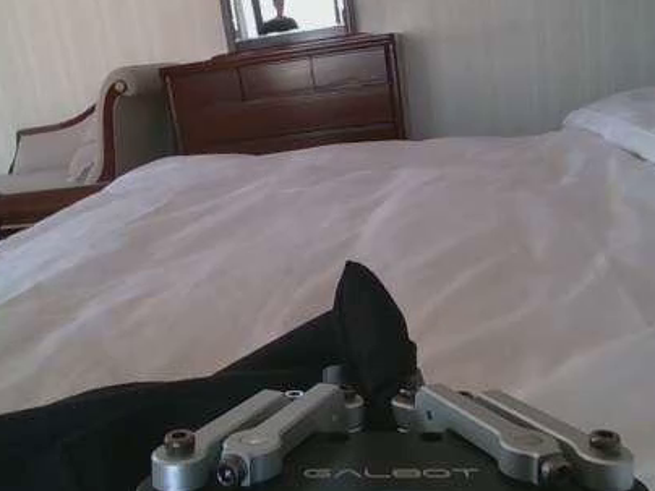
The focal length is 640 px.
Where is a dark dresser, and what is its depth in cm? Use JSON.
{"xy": [300, 96], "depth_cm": 299.8}
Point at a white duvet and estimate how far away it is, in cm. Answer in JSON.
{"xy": [556, 271], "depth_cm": 59.4}
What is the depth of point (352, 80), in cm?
294.0
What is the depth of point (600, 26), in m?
3.129
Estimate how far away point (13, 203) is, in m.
1.738
